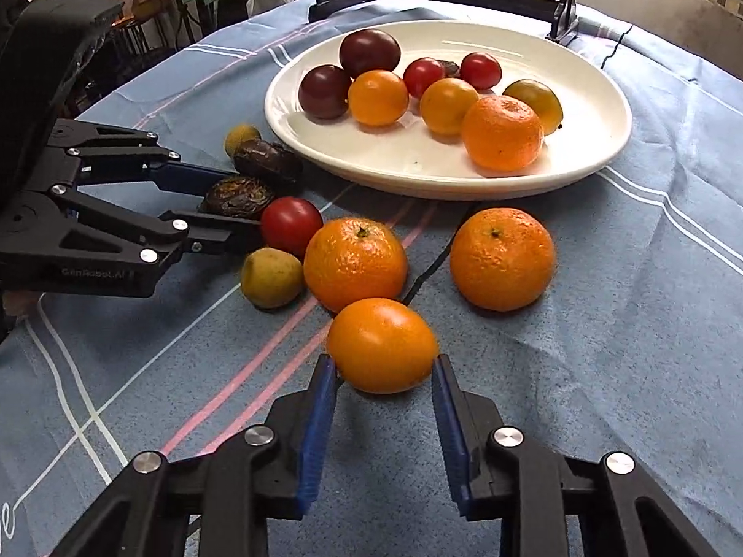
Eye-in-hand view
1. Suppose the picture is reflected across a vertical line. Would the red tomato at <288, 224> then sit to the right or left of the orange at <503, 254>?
right
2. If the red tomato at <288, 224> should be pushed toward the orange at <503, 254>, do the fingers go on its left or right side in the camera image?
left
